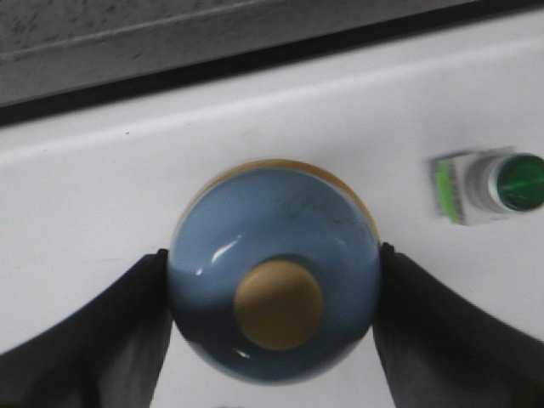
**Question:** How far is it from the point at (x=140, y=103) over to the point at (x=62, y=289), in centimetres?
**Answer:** about 12.1 cm

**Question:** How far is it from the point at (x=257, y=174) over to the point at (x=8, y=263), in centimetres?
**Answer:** about 22.2 cm

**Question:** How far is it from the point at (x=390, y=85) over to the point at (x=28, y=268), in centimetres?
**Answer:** about 24.4 cm

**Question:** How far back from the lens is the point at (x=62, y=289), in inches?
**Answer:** about 9.8 in

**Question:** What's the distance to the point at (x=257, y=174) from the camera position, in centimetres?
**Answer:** about 9.9 cm

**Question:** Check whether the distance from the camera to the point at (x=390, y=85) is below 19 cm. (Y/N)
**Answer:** N

